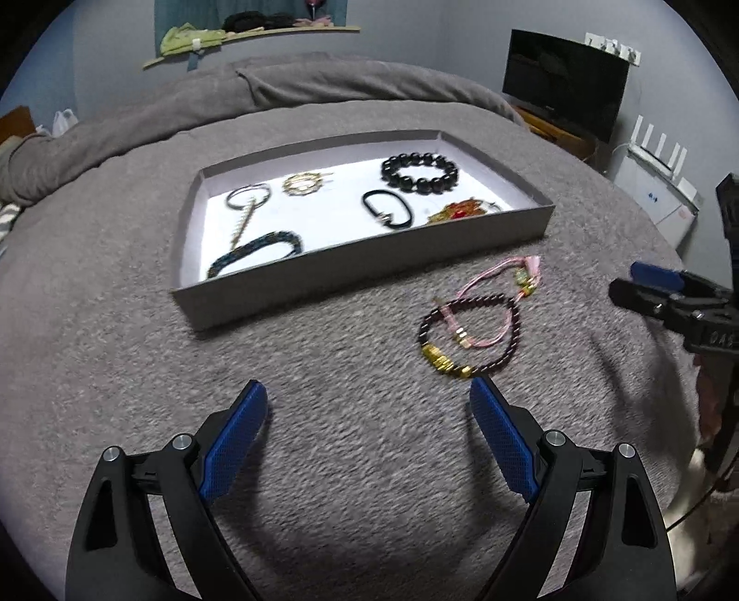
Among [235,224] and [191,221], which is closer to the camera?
[191,221]

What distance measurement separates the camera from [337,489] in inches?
3.96

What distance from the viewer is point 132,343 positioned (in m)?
0.14

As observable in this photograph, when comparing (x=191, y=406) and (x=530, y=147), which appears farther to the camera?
(x=530, y=147)

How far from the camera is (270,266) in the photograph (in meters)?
0.14

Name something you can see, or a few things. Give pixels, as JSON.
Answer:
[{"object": "dark beaded bracelet", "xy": [469, 335]}, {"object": "pink cord bracelet", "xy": [501, 272]}]

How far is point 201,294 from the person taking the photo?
130 millimetres

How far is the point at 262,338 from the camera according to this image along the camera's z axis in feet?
0.48

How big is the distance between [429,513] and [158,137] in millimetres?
820

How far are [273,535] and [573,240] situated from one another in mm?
318

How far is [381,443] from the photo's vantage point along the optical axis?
0.375ft

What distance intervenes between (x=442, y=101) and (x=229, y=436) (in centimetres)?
84.8

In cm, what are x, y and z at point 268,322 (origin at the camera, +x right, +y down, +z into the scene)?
(-5.7, 1.0, 15.4)

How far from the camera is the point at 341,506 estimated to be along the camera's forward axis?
96mm

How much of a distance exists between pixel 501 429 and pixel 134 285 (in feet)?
0.86

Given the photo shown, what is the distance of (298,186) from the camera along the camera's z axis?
0.26m

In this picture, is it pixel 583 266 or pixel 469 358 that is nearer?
pixel 469 358

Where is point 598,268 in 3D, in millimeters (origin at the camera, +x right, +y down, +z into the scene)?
(212, -34, 199)
